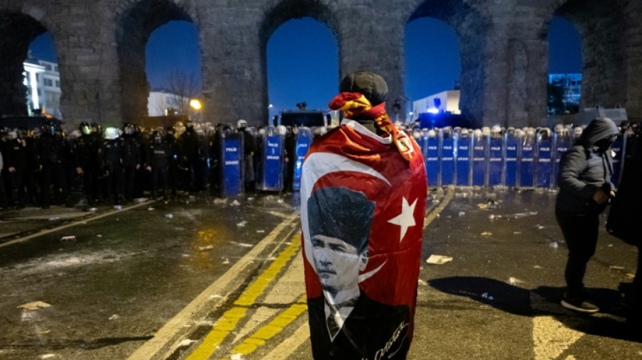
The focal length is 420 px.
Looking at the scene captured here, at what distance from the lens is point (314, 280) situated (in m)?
2.17

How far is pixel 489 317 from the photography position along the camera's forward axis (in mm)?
3879

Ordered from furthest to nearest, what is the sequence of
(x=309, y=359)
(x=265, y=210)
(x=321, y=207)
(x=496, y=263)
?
(x=265, y=210) > (x=496, y=263) > (x=309, y=359) > (x=321, y=207)

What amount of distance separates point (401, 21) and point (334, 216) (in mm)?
18993

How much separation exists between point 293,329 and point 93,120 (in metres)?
18.8

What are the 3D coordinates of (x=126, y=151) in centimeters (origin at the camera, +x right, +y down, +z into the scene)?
(-504, -74, 1077)

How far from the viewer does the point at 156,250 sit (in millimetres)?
6188

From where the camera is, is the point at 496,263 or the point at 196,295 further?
the point at 496,263

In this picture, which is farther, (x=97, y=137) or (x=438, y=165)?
(x=438, y=165)

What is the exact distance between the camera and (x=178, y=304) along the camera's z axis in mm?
4160

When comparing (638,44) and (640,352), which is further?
(638,44)

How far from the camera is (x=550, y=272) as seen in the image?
17.0ft

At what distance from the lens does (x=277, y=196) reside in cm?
1190

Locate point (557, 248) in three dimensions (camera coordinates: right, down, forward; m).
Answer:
(3.52, 1.03, 6.18)

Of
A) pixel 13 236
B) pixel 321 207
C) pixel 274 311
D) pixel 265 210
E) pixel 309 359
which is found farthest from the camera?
pixel 265 210

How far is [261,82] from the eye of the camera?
19.6 m

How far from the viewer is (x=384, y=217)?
6.87ft

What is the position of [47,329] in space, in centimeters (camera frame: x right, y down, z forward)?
(-238, 131, 362)

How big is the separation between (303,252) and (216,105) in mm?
18201

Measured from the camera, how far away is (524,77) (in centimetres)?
1909

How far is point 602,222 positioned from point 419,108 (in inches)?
2729

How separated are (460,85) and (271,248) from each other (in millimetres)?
19626

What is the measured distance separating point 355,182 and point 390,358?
0.92 m
